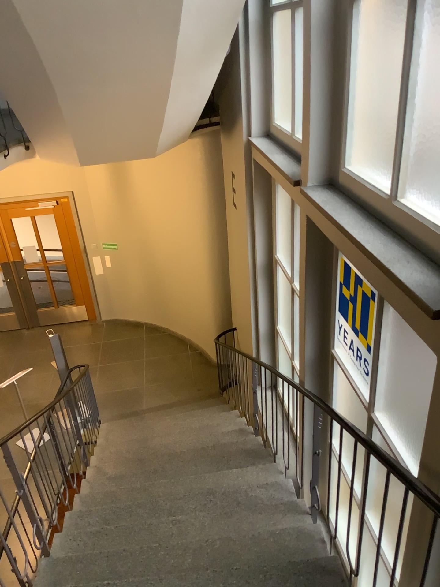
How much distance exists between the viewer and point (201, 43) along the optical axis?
2.91m

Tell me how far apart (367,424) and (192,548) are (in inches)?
48.2

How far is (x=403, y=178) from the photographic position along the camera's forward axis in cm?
212

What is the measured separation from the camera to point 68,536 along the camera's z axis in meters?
3.05

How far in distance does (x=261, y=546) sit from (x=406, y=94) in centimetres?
242

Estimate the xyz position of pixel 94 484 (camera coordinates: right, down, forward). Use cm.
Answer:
(-101, 153, 391)

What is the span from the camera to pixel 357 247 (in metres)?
2.11

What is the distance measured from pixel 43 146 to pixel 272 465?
344cm

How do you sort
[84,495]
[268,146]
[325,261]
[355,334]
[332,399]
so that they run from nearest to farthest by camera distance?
[355,334] < [325,261] < [332,399] < [84,495] < [268,146]

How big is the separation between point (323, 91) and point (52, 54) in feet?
4.94

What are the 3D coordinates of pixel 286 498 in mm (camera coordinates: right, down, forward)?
(455, 1393, 3328)

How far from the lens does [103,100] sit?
333cm

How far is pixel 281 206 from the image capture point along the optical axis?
4.10 meters

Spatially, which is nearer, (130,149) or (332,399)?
(332,399)

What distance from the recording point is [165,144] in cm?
477

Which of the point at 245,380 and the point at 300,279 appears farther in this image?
the point at 245,380

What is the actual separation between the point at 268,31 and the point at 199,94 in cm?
82

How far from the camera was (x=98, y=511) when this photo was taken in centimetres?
338

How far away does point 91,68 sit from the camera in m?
2.86

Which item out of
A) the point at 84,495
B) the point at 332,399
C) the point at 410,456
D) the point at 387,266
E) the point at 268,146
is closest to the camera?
the point at 387,266

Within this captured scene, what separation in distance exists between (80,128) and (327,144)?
6.68ft

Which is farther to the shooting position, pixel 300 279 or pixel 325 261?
pixel 300 279

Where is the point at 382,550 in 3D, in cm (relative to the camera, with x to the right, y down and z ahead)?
(68, 107, 203)
